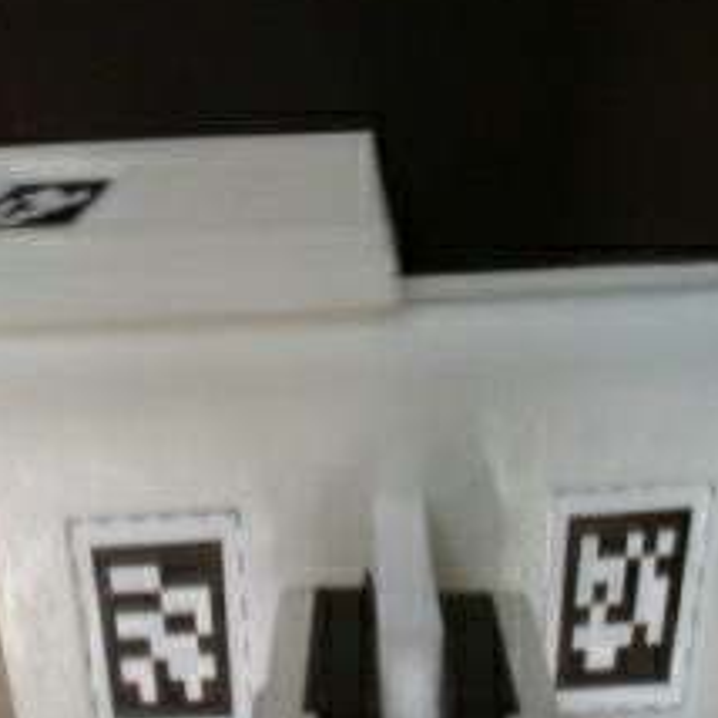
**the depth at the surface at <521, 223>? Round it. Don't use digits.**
Thirteen centimetres

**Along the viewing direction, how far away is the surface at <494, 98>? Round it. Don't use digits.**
Twelve centimetres

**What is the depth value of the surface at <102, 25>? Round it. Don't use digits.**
Twelve centimetres

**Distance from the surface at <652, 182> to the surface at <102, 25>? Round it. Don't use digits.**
Thirteen centimetres

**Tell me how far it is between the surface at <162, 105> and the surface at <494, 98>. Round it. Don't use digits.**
Eight centimetres

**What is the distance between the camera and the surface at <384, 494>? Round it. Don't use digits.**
Eleven centimetres

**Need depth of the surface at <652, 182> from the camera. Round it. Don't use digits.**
Thirteen centimetres

